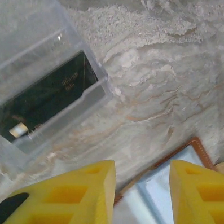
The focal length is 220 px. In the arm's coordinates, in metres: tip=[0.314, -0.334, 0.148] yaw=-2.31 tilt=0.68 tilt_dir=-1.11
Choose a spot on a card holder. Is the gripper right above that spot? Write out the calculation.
Card holder: at (40, 97)
Going straight down, the gripper lands at: (105, 147)
Error right in the image ≈ -0.055 m
Error up in the image ≈ 0.041 m
Image right, in the arm's axes = (cos(yaw), sin(yaw)) = (cos(-2.31), sin(-2.31)) = (-0.674, -0.739)
Image up, in the arm's axes = (-sin(yaw), cos(yaw)) = (0.739, -0.674)
Move = error right · image right + error up · image up = -0.055 · (-0.674, -0.739) + 0.041 · (0.739, -0.674) = (0.067, 0.013) m
Target = tip + move = (0.314, -0.334) + (0.067, 0.013) = (0.381, -0.321) m
Distance to move = √(0.067² + 0.013²) = 0.068 m
Lined up (within 0.02 m)? 0.068 ≥ 0.02, so no
